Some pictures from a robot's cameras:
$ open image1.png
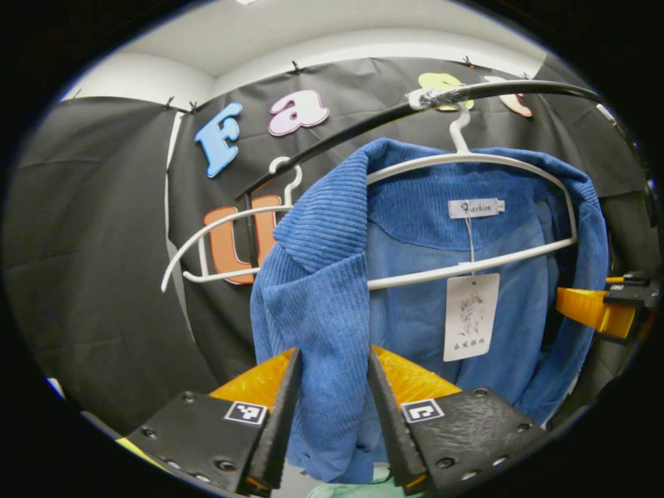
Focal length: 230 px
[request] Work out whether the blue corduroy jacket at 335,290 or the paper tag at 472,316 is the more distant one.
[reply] The paper tag
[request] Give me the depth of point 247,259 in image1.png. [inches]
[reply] Around 25.9 inches
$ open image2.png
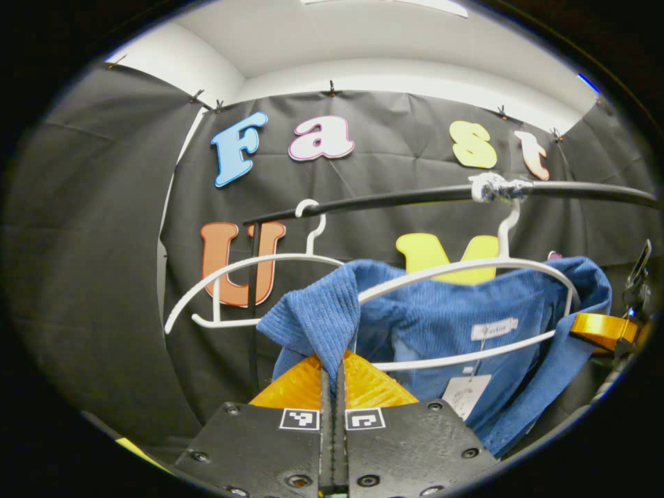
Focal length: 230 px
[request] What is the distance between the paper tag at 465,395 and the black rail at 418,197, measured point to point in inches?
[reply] Around 9.1 inches
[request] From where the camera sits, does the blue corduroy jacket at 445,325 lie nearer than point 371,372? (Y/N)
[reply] N
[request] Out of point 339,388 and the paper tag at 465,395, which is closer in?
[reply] Point 339,388
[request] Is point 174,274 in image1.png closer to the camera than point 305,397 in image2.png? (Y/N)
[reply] N
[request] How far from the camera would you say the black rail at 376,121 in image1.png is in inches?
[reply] Around 7.5 inches
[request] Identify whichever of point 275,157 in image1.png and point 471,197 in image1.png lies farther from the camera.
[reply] Point 275,157 in image1.png
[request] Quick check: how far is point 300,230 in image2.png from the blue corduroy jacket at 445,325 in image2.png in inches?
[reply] Around 20.1 inches
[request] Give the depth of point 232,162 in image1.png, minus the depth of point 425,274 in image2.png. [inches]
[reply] 20.2 inches
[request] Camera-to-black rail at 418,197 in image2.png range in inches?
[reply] Around 8.0 inches
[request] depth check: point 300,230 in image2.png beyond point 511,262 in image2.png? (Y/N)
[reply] Y
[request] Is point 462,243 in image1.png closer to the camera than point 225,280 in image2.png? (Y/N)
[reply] Y
